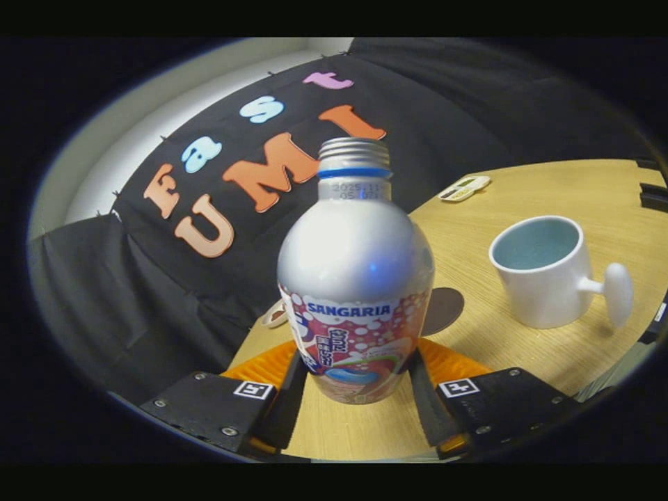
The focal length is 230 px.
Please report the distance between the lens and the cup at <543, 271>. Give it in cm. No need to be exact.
8 centimeters.
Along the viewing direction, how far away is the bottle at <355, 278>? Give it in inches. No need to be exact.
3 inches.
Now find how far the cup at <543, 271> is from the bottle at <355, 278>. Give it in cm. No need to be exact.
11 centimeters.
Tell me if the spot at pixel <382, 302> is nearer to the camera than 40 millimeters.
No.
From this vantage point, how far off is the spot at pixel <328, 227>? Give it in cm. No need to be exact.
8 centimeters.
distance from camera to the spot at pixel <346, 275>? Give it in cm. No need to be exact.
7 centimeters.
